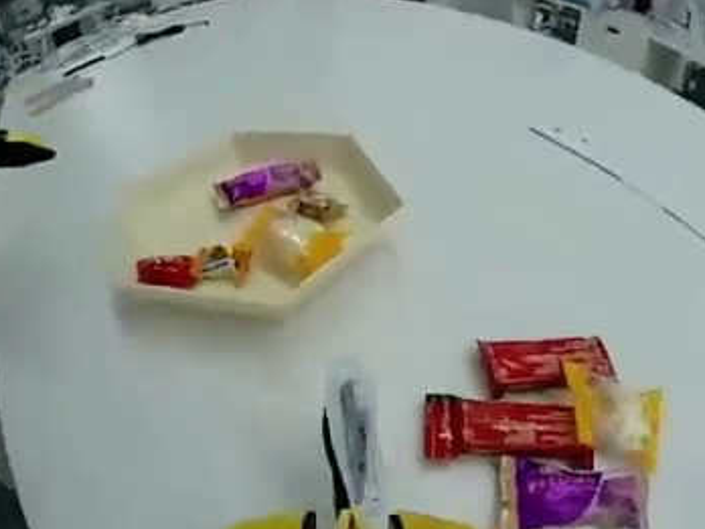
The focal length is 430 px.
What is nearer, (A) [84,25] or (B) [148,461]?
(B) [148,461]

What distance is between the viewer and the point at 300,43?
0.743m

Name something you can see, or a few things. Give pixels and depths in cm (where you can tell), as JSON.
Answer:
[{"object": "purple packet", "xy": [266, 185], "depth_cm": 33.1}, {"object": "clear food packet", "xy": [353, 428]}, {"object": "white counter", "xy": [689, 321], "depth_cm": 24.9}, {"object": "tray", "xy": [175, 228], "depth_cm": 32.0}, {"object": "red packets", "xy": [511, 426], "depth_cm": 18.8}]

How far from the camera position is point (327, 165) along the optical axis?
1.196 ft

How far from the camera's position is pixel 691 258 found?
30.1 centimetres

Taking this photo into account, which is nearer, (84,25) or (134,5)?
(84,25)

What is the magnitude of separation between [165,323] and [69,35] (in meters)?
5.770

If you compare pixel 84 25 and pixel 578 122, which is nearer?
pixel 578 122

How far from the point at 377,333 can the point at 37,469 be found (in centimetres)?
22.6

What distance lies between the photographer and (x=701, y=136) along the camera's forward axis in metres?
0.532

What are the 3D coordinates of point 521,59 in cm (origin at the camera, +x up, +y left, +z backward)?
(39.7, -31.1, -69.7)

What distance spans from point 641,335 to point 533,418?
0.123 metres

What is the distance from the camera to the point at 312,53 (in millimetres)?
678

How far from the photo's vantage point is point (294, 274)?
0.265 meters

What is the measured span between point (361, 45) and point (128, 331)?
659 millimetres

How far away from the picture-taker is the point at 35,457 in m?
0.184

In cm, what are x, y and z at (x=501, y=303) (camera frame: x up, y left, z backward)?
(-2.3, -9.6, -26.4)

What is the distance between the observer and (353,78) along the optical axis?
571mm
